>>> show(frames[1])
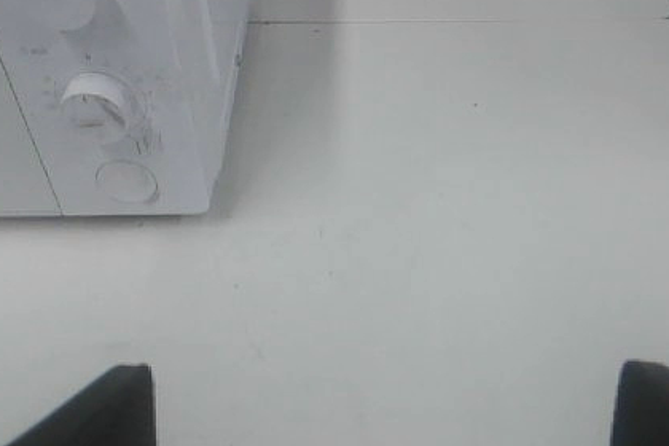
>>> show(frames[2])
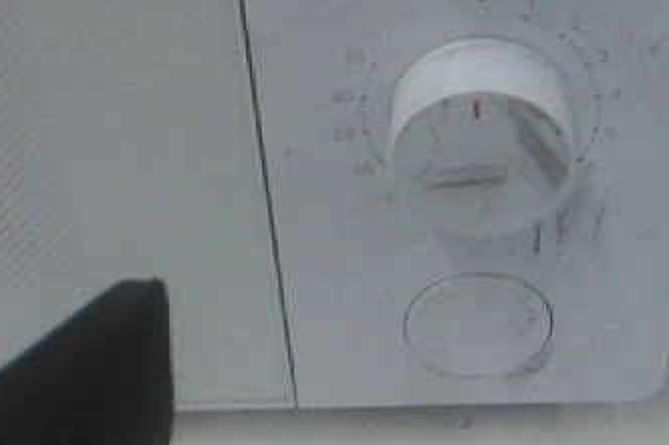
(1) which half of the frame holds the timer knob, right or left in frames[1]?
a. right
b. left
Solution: b.
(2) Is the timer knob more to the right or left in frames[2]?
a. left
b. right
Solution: b.
